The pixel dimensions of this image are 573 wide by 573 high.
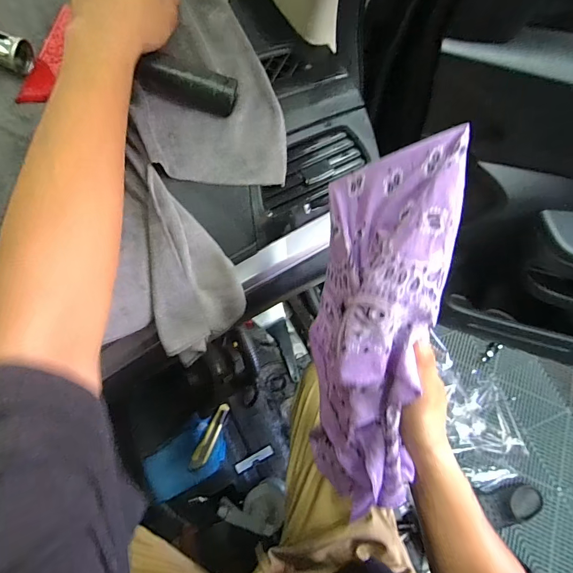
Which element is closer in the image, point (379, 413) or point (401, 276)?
point (401, 276)

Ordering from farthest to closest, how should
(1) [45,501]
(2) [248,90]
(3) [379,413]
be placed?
(2) [248,90] > (3) [379,413] > (1) [45,501]

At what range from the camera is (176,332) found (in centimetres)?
37.1

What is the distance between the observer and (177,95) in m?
0.341

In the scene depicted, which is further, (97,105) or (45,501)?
(97,105)

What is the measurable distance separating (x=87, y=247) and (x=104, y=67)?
0.443 feet

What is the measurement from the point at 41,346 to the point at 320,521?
50.3cm

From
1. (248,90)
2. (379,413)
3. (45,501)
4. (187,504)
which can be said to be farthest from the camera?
(187,504)

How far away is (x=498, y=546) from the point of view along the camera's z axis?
34.8 centimetres

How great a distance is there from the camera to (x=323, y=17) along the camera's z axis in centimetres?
38.1

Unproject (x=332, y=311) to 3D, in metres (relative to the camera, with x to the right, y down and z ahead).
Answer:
(0.047, 0.025, 0.369)

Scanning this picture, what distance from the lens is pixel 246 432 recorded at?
2.989 feet

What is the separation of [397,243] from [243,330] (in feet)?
1.937

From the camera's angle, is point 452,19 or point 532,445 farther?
point 532,445

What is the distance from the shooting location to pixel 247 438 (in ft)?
2.975

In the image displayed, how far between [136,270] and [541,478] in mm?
1473

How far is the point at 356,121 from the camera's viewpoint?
40.0 cm

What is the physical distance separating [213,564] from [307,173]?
0.780 meters

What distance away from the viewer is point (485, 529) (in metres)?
0.346

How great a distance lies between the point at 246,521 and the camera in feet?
1.982

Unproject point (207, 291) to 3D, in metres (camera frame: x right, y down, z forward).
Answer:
(-0.083, 0.005, 0.382)

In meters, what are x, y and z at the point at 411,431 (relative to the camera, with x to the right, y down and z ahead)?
(0.109, 0.126, 0.318)
